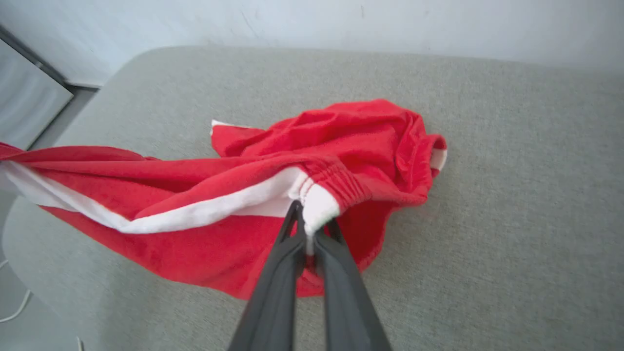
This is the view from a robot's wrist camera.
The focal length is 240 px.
The camera's distance to the surface at (414, 114) comes out to 224mm.
From the viewpoint of this photo, the surface at (313, 145) is 224mm away.
From the lens, the surface at (556, 169) is about 204mm away.
From the viewpoint of this photo, the surface at (533, 103) is 244mm away.
